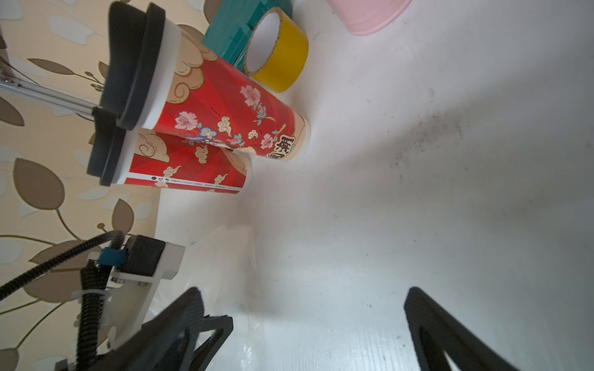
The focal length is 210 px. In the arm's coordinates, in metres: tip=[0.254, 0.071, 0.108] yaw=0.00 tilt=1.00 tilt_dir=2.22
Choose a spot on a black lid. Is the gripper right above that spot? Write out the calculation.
Black lid: pixel (135, 26)
Going straight down, the gripper lands at: (389, 278)
Offset right in the image ≈ -0.076 m
Offset up in the image ≈ 0.147 m
Image right, in the arm's axes = (cos(yaw), sin(yaw)) = (cos(0.00), sin(0.00)) = (1.000, 0.000)
Image up, in the arm's axes = (-sin(yaw), cos(yaw)) = (0.000, 1.000)
Move = offset right · image right + offset up · image up = -0.076 · (1.000, 0.000) + 0.147 · (0.000, 1.000) = (-0.076, 0.147) m
New position = tip + move = (0.254, 0.071) + (-0.076, 0.147) = (0.178, 0.218) m
Distance to move = √((-0.076)² + 0.147²) = 0.165 m
Lined up (within 0.02 m)? 0.165 ≥ 0.02, so no
